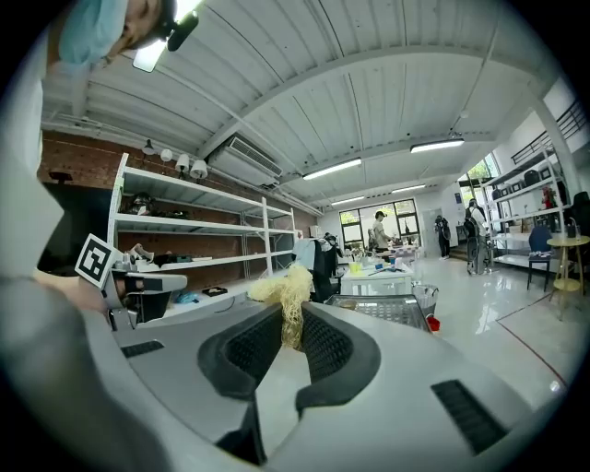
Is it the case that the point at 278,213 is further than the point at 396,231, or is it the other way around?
the point at 396,231

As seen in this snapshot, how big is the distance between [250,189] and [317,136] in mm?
1797

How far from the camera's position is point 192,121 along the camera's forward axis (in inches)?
53.91

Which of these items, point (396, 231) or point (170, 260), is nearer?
point (170, 260)

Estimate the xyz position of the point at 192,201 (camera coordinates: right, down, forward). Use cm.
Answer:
(-143.8, -44.8, 169.8)

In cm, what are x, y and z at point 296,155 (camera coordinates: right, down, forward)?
(6.2, -159.4, 263.2)

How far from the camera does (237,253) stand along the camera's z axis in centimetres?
246.5

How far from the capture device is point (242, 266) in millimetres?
2519

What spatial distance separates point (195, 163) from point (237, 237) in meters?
1.47

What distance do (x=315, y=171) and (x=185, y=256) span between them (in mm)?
2571

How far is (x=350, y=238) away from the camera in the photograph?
18.602 feet

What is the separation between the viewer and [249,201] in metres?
2.09

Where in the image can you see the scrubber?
(288, 293)

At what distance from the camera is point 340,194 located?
177.25 inches

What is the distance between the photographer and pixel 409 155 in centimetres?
245.0

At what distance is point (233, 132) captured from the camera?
155.7cm

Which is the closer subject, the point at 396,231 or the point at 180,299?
the point at 180,299

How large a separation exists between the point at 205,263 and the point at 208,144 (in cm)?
179.6
